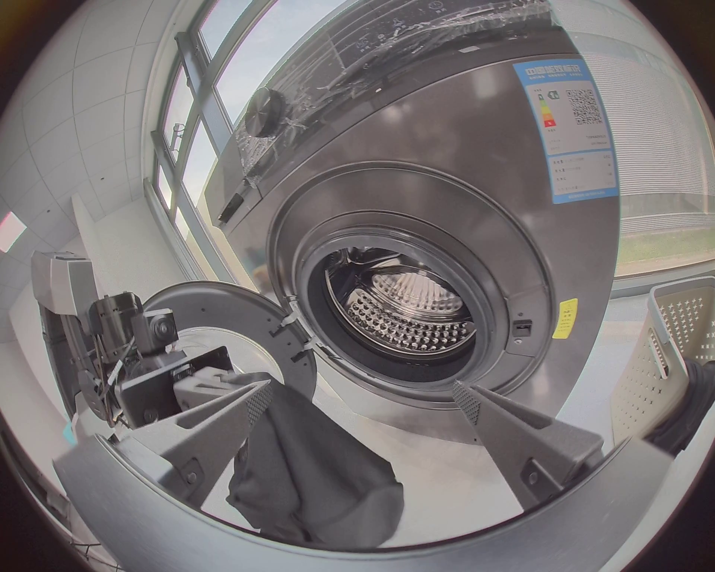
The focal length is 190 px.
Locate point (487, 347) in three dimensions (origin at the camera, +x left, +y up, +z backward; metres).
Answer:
(-0.166, -0.079, -0.214)

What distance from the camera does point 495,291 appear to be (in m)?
0.18

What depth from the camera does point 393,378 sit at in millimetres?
369

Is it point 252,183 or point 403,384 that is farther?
point 403,384

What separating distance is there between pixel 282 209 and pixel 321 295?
19.0 cm

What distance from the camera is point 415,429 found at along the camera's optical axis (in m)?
0.48

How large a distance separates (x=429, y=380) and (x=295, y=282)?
1.002ft

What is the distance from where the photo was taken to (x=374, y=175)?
0.17 meters

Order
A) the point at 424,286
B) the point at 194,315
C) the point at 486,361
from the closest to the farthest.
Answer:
the point at 486,361
the point at 194,315
the point at 424,286

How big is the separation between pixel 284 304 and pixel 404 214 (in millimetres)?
322

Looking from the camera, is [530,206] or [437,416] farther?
[437,416]

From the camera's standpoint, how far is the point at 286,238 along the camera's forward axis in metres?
0.28

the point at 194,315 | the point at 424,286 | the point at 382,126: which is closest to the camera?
the point at 382,126

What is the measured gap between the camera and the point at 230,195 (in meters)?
0.27

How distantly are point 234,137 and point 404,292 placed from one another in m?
0.56

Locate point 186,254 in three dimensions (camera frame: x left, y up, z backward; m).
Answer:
(2.998, 0.543, -2.666)

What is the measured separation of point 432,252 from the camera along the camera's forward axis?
18.6 cm

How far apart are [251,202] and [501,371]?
0.45m

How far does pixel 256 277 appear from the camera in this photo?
1.303 ft

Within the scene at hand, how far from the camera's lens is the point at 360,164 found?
0.16 metres

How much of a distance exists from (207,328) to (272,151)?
33.0 centimetres

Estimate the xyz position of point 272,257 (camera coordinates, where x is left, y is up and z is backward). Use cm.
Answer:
(15.3, 5.1, -32.6)

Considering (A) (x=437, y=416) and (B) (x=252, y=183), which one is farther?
(A) (x=437, y=416)
